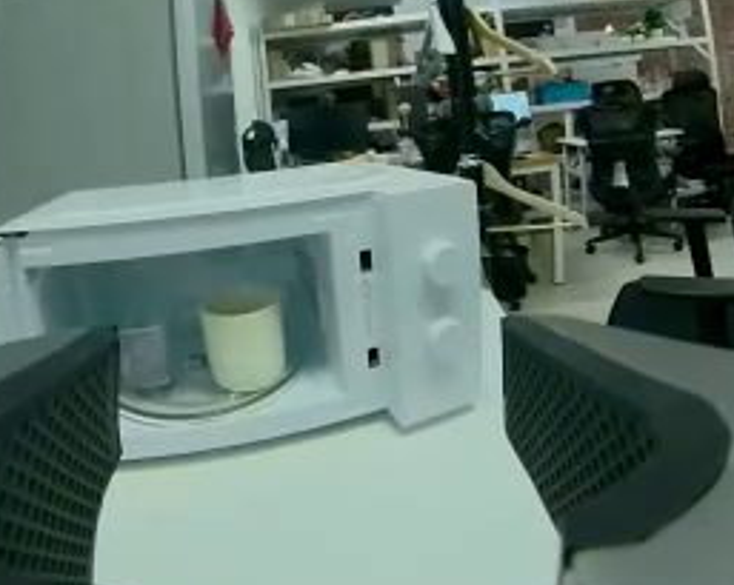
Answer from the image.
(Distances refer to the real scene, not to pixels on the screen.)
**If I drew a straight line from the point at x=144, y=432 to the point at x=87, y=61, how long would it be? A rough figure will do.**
Around 80 centimetres.

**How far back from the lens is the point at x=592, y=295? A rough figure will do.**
Around 236 centimetres.

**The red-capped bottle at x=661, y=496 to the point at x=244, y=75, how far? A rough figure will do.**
Can't see any red-capped bottle.

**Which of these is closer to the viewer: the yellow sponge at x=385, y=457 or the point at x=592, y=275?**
Not in frame.

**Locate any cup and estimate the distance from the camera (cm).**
x=247, y=341, 44 centimetres

